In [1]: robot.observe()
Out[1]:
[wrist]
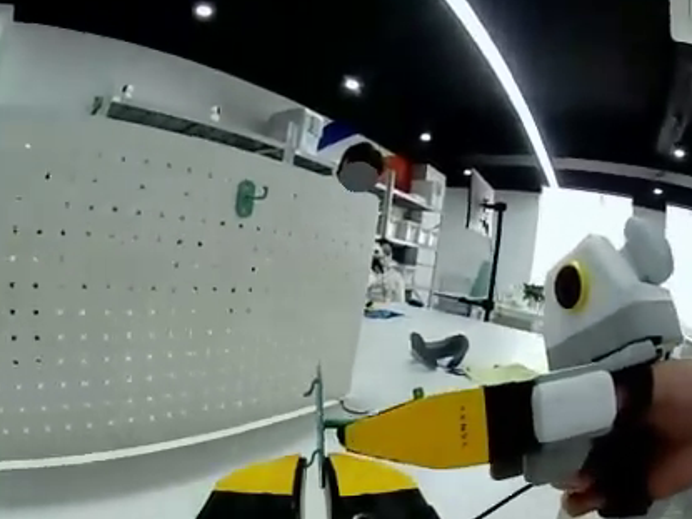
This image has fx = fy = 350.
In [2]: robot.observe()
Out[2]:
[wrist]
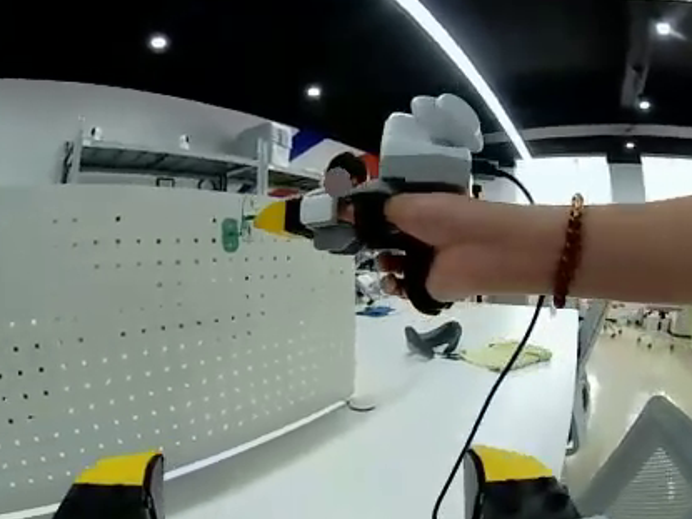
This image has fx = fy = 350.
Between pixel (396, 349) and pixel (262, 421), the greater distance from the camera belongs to pixel (396, 349).
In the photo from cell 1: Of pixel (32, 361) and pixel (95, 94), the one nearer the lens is pixel (32, 361).
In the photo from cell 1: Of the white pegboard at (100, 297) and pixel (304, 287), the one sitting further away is pixel (304, 287).
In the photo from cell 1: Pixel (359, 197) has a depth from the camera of 58 cm.
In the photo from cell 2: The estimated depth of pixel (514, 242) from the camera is 19 cm.
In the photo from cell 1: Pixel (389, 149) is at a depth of 495 cm.
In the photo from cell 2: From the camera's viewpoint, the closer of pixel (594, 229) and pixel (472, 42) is pixel (594, 229).
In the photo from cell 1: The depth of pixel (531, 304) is 355 cm.
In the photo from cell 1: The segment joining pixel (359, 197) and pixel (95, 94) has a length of 264 cm.
